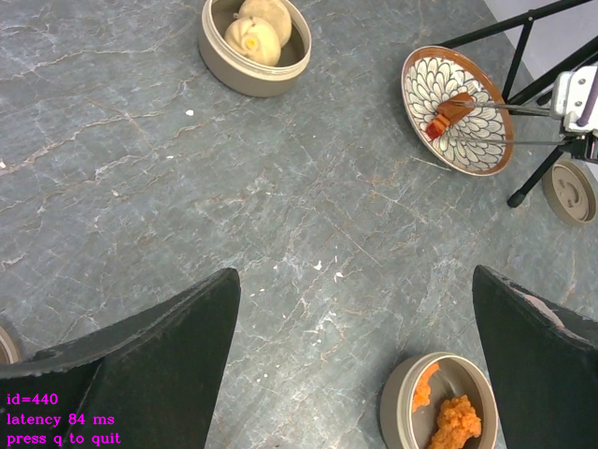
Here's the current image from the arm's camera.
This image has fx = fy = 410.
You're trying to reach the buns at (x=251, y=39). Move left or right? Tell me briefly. Hmm, left.
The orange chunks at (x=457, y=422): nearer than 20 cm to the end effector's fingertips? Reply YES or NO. NO
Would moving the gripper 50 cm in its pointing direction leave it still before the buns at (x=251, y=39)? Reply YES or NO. NO
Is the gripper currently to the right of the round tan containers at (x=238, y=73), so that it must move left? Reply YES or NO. YES
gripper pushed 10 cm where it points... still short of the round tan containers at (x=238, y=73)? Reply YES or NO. YES
